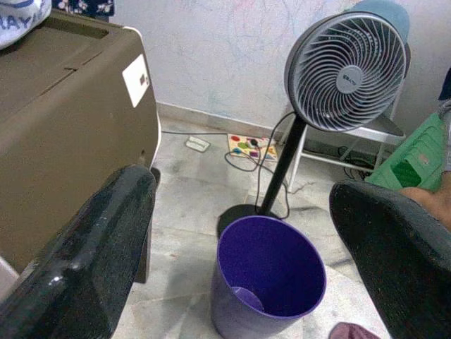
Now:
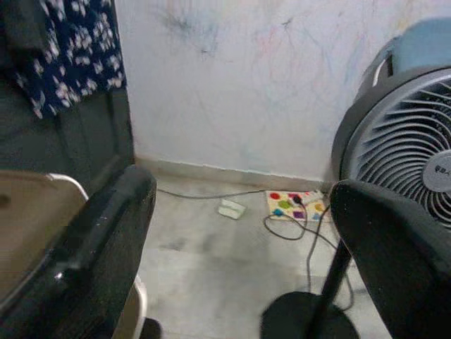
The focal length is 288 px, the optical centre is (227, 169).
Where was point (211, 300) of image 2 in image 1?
[179, 205]
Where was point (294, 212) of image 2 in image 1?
[250, 152]
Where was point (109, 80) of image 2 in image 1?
[99, 5]
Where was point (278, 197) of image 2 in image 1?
[238, 139]
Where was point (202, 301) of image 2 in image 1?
[172, 205]
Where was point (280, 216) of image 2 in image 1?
[238, 153]
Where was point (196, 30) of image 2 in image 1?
out of view
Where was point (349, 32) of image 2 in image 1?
[311, 0]
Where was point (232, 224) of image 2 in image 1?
[198, 155]
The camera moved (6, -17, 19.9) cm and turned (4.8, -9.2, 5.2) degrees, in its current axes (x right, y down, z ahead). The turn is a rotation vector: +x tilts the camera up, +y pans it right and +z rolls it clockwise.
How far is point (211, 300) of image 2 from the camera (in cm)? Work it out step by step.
Same point in image 1: (179, 205)
Lens distortion: small
Without the rotation = (179, 205) rotated by (-4.8, 9.2, -5.2) degrees = (230, 231)
Disparity in y = 231 - 300 = -69 px
Pixels from centre = 231 - 169 = 62 px
Depth = (focal length * move down - pixels from centre * move ahead) / disparity = (288 * (-17) - 62 * 19.9) / (-69) = (-4896 - 1233.8) / (-69) = -6129.8 / (-69) = 88.8 cm
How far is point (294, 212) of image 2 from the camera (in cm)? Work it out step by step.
Same point in image 1: (250, 152)
Lens distortion: small
Without the rotation = (250, 152) rotated by (-4.8, 9.2, -5.2) degrees = (297, 172)
Disparity in y = 172 - 212 = -40 px
Pixels from centre = 172 - 169 = 3 px
Depth = (focal length * move down - pixels from centre * move ahead) / disparity = (288 * (-17) - 3 * 19.9) / (-40) = (-4896 - 59.7) / (-40) = -4955.7 / (-40) = 123.9 cm
